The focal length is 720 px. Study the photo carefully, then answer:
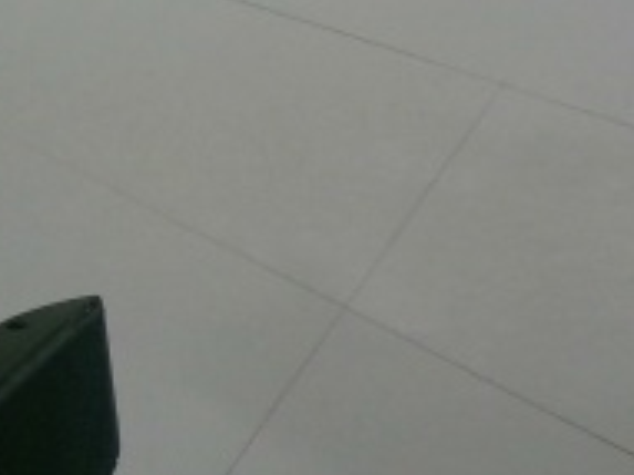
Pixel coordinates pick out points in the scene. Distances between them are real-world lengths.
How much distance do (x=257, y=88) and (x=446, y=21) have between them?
7.1cm

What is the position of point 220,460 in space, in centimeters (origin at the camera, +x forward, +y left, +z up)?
(19.0, 2.5, -5.9)

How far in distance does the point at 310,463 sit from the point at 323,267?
59 millimetres

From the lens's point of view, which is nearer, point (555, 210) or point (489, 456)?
point (489, 456)

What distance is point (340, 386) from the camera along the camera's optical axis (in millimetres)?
193

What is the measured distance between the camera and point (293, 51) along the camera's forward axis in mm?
270

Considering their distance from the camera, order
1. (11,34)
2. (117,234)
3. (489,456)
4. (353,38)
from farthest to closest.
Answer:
(11,34)
(353,38)
(117,234)
(489,456)

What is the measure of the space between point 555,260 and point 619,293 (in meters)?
0.02

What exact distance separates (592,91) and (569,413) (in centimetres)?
10.8

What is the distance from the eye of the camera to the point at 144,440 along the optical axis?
19.9cm

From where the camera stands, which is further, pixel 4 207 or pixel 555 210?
pixel 4 207

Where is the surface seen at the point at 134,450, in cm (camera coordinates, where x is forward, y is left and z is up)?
(19.8, 4.9, -5.8)

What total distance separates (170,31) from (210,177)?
3.10 inches

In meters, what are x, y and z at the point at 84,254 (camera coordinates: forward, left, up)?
(0.241, 0.074, -0.006)

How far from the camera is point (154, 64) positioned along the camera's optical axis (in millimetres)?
284

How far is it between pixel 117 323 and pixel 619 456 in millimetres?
147

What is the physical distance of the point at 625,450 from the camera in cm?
16.5

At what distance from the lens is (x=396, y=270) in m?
0.21

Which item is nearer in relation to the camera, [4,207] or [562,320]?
[562,320]

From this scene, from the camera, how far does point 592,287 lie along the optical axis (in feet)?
0.62

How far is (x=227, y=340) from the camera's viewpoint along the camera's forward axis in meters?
0.21

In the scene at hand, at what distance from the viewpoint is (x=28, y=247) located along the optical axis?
0.818 ft

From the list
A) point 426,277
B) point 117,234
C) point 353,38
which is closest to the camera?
point 426,277
